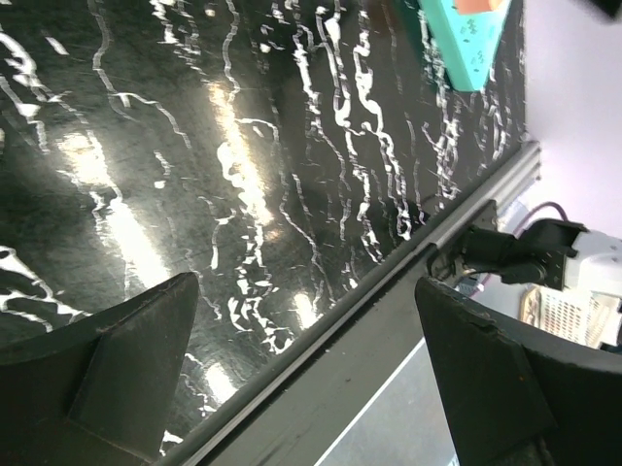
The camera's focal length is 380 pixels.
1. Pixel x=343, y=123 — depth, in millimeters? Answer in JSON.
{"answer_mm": 369}
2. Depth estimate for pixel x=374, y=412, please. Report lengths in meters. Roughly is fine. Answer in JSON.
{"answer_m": 0.50}
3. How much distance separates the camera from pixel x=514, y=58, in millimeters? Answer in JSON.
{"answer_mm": 592}
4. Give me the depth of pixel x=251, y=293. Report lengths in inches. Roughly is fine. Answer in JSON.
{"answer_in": 13}
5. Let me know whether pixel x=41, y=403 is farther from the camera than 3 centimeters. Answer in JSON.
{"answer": true}
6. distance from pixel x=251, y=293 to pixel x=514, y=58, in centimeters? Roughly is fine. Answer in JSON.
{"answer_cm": 56}
